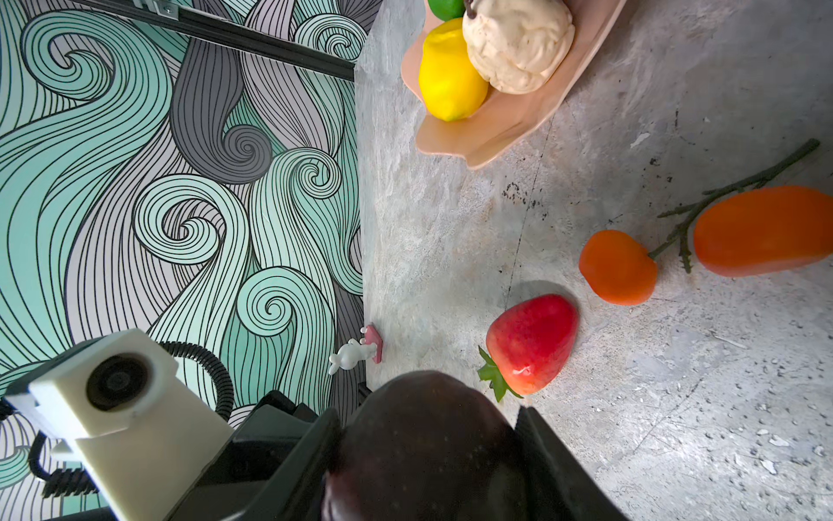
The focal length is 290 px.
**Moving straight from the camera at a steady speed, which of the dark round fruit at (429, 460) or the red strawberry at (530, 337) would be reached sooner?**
The dark round fruit.

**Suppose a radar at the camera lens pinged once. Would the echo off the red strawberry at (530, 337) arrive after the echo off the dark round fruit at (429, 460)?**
Yes.

